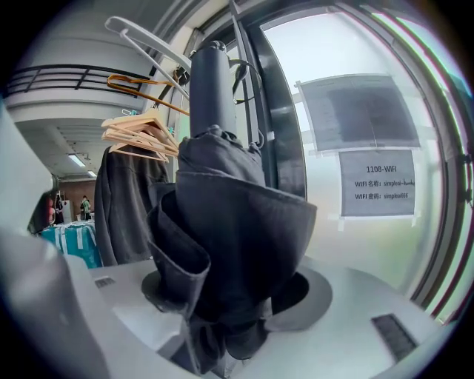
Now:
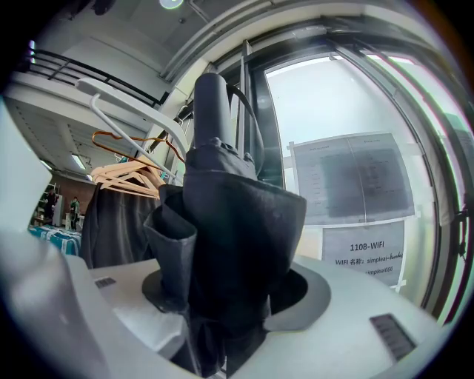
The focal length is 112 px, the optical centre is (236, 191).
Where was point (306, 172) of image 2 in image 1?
[316, 104]
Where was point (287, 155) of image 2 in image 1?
[296, 92]
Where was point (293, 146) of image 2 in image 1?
[300, 84]
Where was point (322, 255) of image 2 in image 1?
[342, 179]
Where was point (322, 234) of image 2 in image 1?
[339, 157]
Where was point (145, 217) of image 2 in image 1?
[156, 180]
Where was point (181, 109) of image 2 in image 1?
[192, 52]
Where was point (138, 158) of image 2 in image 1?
[145, 111]
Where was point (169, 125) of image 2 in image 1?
[186, 59]
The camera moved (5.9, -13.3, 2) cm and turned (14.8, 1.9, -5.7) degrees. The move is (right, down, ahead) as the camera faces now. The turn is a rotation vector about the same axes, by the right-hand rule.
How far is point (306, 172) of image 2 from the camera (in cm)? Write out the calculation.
In image 1: (316, 104)
Lens distortion: too large to triangulate
Estimated depth ~ 35.2 cm
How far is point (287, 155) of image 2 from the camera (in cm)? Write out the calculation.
In image 1: (296, 92)
Lens distortion: too large to triangulate
Estimated depth ~ 40.8 cm
